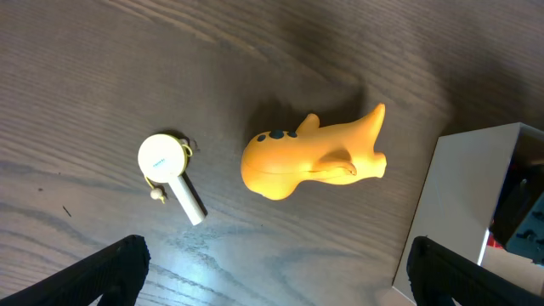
**Imagine showing someone this image flipped left-to-right; which object would they see farther right, the short handle or the yellow toy?**
the short handle

**To put a marker next to the short handle on the side nearest the yellow toy, should it go on the right or left of the short handle in the photo?**
right

